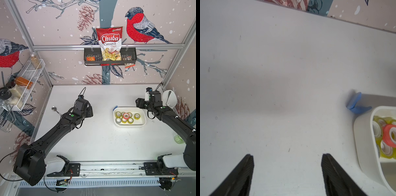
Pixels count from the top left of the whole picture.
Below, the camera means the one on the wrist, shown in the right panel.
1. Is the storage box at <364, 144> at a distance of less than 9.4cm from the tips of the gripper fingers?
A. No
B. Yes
A.
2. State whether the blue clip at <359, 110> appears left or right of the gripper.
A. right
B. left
A.
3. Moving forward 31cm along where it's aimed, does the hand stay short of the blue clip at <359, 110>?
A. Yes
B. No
B.
